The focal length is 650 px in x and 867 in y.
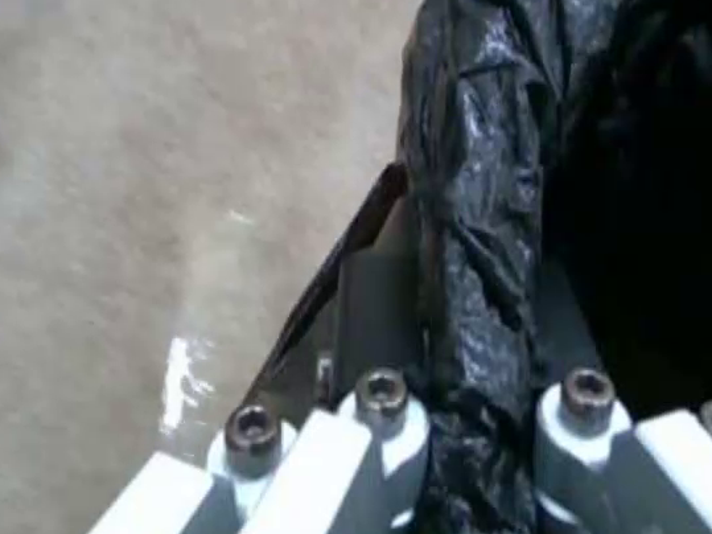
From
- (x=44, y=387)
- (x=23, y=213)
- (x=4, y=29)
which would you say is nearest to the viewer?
(x=44, y=387)

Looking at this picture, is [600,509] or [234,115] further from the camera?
[234,115]

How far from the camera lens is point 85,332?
17.32 inches

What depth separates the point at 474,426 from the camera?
0.306 ft

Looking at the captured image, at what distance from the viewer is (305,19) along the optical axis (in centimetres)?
67.3

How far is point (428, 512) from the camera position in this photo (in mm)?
93

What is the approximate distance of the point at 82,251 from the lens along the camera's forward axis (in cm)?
46.4

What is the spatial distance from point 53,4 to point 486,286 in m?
0.55

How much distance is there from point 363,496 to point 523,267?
1.57 inches

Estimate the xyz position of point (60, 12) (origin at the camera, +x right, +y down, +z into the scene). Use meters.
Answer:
(-0.248, -0.161, 0.550)

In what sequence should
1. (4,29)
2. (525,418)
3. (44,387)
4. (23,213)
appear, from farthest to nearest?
(4,29)
(23,213)
(44,387)
(525,418)

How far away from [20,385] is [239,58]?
30.0 cm

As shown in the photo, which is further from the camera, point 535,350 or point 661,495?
point 535,350

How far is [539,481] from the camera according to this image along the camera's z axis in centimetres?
9.2

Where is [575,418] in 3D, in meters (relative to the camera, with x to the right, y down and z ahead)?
(0.030, 0.016, 0.088)

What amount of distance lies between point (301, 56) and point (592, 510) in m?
0.59

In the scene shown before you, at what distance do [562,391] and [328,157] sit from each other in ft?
1.69

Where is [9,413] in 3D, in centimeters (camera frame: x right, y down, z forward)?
(-20.9, 6.6, 40.1)

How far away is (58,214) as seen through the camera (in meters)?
0.47

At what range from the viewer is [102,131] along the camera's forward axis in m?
0.52

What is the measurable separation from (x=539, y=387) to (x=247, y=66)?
0.55 metres

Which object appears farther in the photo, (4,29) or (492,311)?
(4,29)

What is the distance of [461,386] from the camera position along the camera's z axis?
0.308 feet
